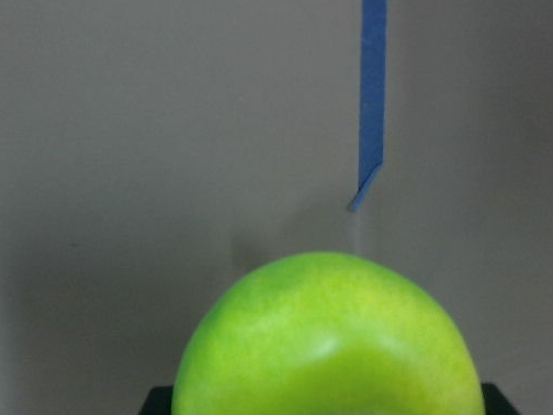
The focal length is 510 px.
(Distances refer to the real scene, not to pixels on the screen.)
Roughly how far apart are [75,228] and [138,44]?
72mm

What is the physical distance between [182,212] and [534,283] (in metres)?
0.147

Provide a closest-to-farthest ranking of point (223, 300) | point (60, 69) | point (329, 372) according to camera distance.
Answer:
point (329, 372), point (223, 300), point (60, 69)

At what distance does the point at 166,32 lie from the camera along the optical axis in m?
0.187

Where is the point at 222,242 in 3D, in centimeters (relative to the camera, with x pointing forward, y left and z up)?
(19.7, 2.1, -1.3)

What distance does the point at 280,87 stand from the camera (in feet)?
0.632

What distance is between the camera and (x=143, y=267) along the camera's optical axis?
195 millimetres

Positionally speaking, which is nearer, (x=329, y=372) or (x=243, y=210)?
(x=329, y=372)

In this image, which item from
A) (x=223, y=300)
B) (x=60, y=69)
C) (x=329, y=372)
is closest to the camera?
(x=329, y=372)

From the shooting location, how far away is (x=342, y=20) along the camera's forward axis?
0.192 metres

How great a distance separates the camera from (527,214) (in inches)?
8.15

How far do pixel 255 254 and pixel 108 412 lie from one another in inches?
3.37

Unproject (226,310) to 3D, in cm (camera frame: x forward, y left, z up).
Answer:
(13.1, 1.3, -2.7)

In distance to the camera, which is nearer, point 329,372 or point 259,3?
point 329,372

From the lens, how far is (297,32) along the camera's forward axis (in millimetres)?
191

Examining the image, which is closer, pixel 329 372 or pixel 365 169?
pixel 329 372

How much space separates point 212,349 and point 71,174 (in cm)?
10.0

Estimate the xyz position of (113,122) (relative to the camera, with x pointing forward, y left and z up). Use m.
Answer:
(0.189, 0.060, 0.031)

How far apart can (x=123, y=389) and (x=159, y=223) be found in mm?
68

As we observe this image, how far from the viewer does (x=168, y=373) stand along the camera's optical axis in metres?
0.201

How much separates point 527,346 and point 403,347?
4.90 inches

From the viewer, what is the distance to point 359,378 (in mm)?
114

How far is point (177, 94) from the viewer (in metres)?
0.190
